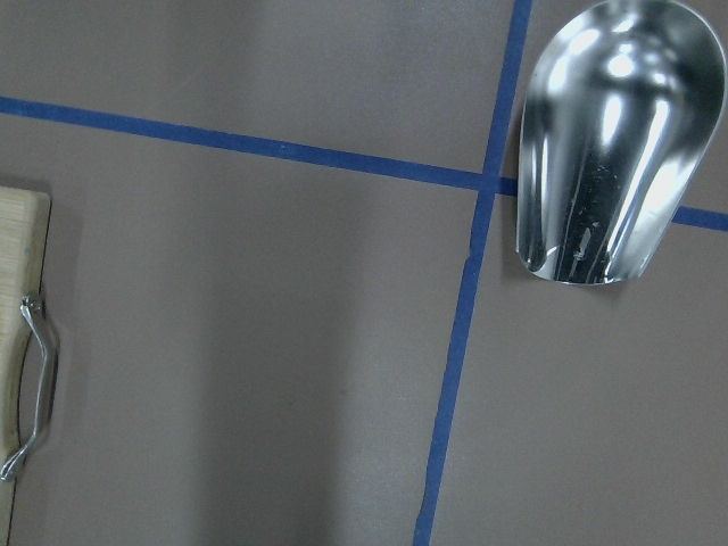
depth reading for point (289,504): 33cm
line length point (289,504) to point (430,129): 24cm
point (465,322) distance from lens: 31cm
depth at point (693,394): 31cm
